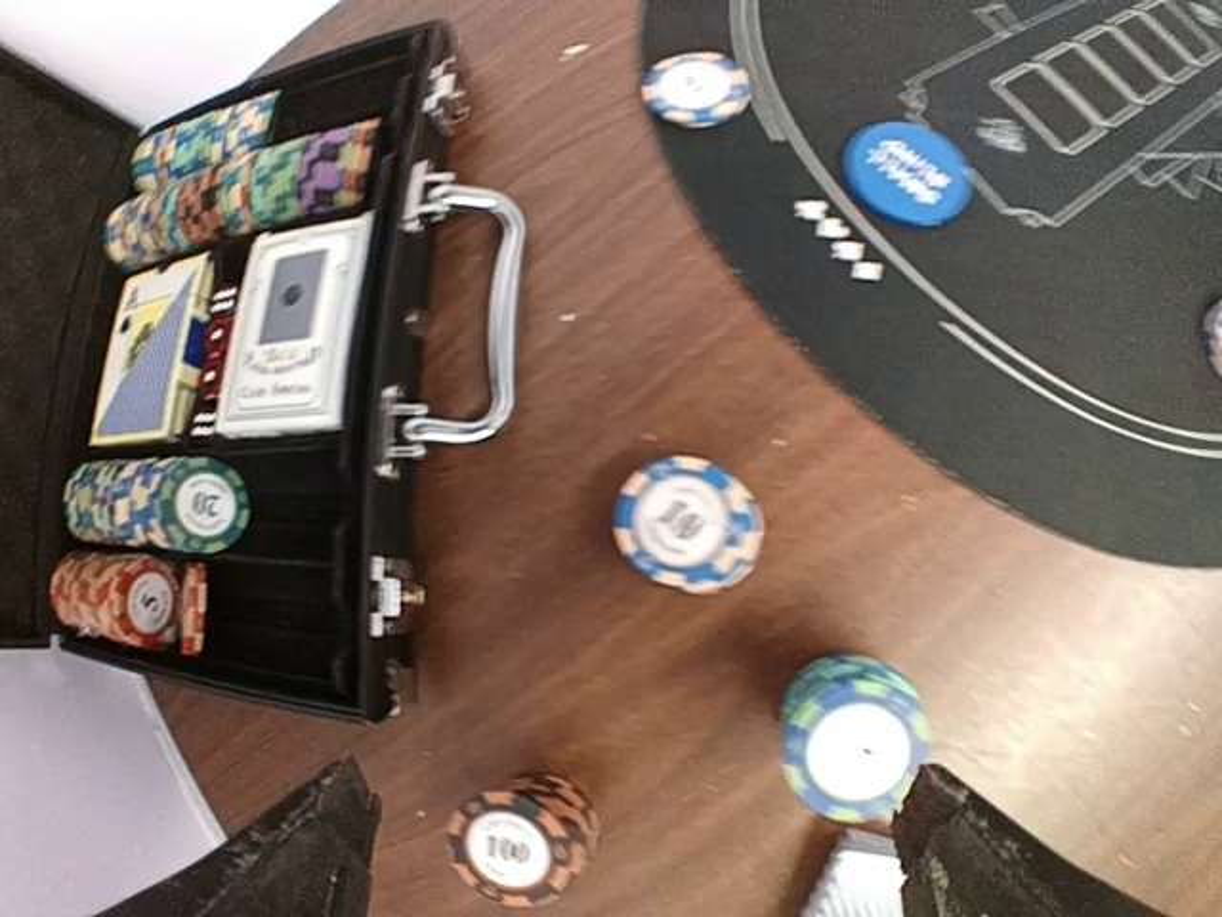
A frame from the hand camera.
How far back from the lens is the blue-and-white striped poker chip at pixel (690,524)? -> Its depth is about 197 millimetres.
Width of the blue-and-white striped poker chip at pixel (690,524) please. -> I'd estimate 46 millimetres.
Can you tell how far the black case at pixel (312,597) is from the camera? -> Depth: 231 millimetres.
